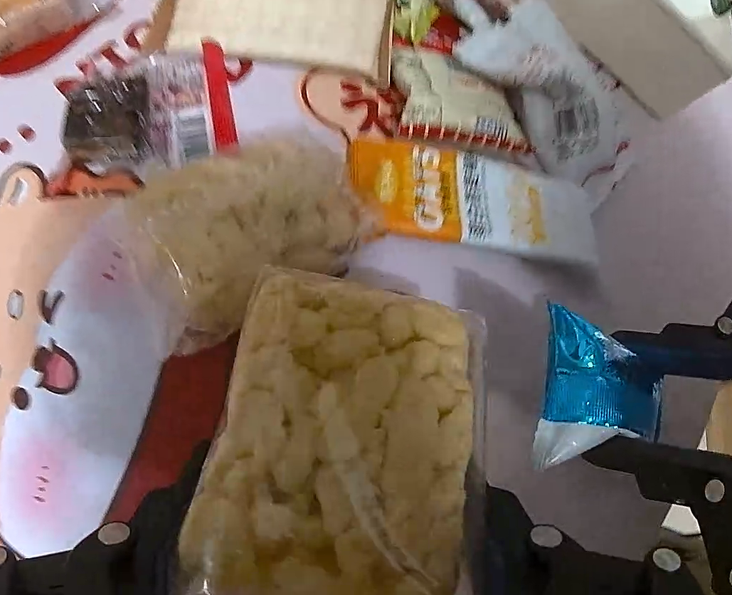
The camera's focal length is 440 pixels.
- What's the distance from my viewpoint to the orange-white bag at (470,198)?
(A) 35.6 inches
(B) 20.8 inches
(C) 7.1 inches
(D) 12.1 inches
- (C) 7.1 inches
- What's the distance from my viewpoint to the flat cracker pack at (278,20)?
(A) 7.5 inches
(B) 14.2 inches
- (A) 7.5 inches
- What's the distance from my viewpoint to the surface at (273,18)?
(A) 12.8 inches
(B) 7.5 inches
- (B) 7.5 inches
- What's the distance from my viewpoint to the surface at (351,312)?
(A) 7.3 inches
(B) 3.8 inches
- (B) 3.8 inches
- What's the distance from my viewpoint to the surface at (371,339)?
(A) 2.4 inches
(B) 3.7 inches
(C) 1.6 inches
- (B) 3.7 inches
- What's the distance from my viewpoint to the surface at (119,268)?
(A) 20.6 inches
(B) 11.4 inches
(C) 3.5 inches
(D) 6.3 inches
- (D) 6.3 inches
